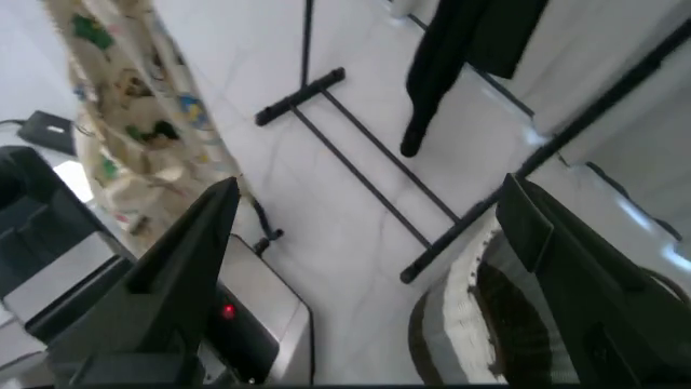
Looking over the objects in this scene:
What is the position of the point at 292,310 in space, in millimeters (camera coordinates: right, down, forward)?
(-107, 242, 730)

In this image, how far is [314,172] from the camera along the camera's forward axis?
1.169 meters

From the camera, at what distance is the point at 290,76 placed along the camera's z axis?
1334 millimetres

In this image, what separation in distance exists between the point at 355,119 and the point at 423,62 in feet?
1.529

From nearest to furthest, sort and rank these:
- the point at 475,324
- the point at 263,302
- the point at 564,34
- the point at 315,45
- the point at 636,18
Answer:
the point at 475,324, the point at 263,302, the point at 636,18, the point at 564,34, the point at 315,45

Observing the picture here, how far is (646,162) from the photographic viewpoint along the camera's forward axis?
46.03 inches

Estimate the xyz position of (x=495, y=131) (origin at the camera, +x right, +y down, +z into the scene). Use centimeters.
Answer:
(59.2, -24.7, 136.5)

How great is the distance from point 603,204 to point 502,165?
0.401 meters

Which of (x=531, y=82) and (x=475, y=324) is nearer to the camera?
(x=475, y=324)

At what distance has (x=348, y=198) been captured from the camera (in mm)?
1146

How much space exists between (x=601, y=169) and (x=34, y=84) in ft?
6.651

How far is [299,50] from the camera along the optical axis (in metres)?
1.399

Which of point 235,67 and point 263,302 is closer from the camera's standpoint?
point 263,302

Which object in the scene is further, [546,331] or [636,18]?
[636,18]

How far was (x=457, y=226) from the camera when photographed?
111.8 cm

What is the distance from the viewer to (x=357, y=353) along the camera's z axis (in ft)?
3.118

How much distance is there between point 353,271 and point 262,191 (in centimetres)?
37.8

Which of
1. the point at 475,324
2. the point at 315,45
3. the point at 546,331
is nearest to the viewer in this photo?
the point at 475,324

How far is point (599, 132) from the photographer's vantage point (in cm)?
116.7

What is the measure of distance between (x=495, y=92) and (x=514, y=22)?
1.139 meters

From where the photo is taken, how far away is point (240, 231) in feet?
3.414

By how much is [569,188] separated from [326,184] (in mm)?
912

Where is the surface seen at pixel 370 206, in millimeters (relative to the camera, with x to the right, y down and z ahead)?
(89, 40, 1144)
